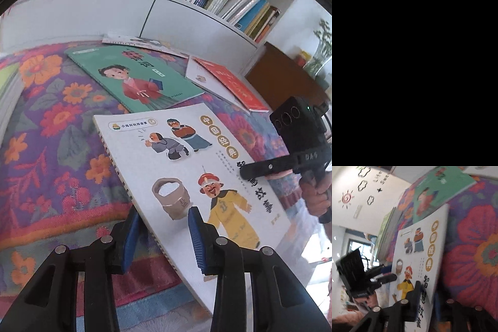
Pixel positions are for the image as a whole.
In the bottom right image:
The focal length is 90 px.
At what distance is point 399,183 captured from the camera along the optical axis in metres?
1.530

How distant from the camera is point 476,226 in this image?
2.96 inches

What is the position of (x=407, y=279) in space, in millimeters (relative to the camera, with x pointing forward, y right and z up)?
(157, -14, -54)

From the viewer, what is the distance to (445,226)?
10.9cm

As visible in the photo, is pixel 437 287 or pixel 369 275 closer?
pixel 437 287

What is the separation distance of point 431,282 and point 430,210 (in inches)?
4.94

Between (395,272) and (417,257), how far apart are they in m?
0.090

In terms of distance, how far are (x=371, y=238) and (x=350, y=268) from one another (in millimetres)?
1780

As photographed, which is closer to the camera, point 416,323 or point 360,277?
point 416,323

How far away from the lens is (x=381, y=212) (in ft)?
5.069

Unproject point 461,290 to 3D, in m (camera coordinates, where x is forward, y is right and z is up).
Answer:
(0.072, 0.043, -0.038)

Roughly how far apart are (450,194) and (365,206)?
1735mm

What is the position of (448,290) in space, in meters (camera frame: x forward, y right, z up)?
(0.086, 0.035, -0.044)

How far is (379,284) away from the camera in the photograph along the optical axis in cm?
19.5

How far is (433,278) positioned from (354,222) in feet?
5.815

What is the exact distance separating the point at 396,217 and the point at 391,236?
3.18 inches

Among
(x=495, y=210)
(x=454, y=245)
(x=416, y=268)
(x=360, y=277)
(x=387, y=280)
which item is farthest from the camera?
(x=360, y=277)

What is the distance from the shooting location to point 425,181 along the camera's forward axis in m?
0.237

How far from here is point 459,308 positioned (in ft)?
0.191

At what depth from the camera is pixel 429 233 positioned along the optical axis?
0.452ft

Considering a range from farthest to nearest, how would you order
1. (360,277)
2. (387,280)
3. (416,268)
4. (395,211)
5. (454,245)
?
1. (395,211)
2. (360,277)
3. (387,280)
4. (416,268)
5. (454,245)

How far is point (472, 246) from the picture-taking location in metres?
0.075
